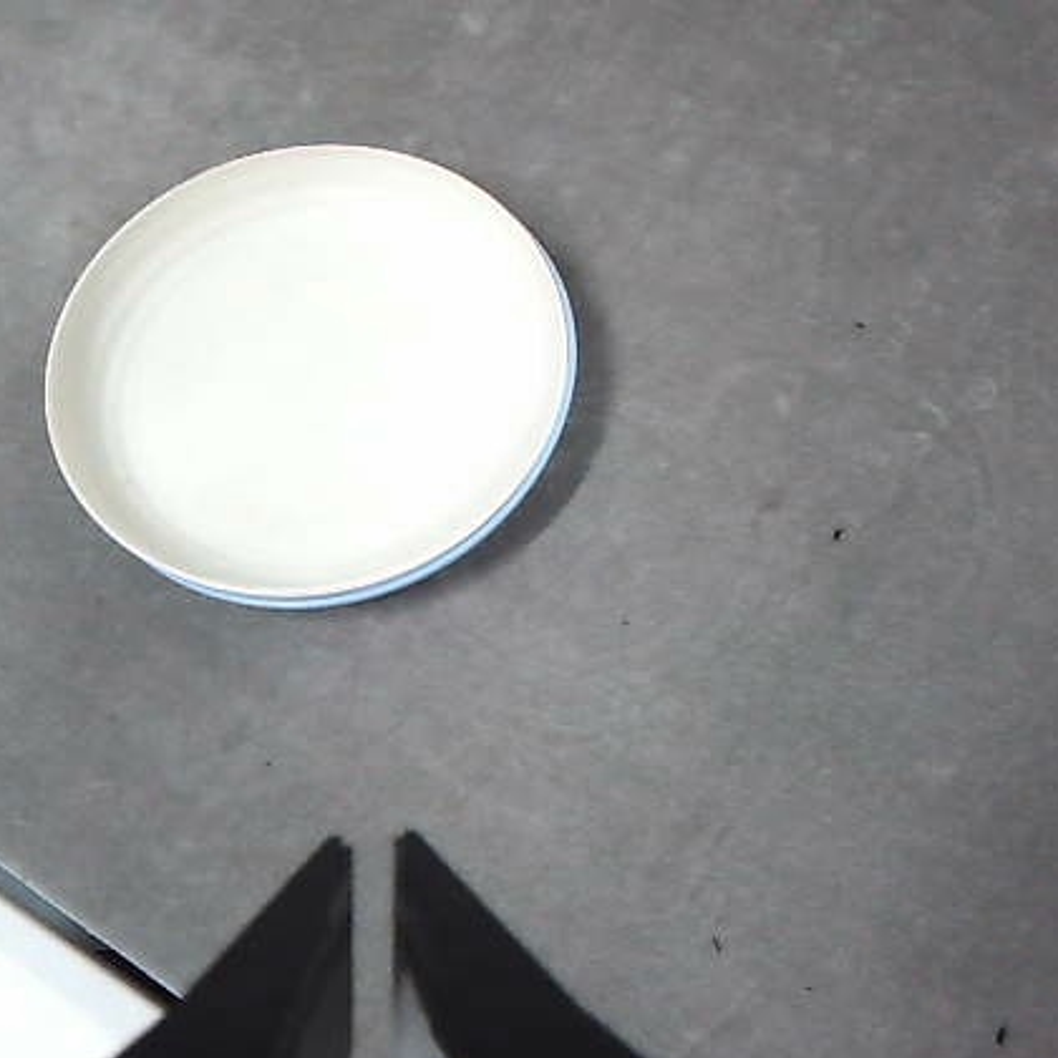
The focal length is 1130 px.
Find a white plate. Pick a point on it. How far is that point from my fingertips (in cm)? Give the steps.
Where the fingertips would meet: at (376, 873), depth ~ 12.3 cm
White plate: at (311, 366), depth ~ 46.1 cm
Ahead = object depth - fingertip depth = 46.1 - 12.3 = 33.8 cm
Right of the fingertips ~ -2.4 cm
Down from the fingertips ~ -12.5 cm
Distance = sqrt(ahead**2 + right**2 + down**2) = sqrt(33.8**2 + (-2.4)**2 + (-12.5)**2) = 36.1 cm
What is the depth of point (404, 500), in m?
0.428
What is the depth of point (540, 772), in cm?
38.7
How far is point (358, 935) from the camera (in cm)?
37.9
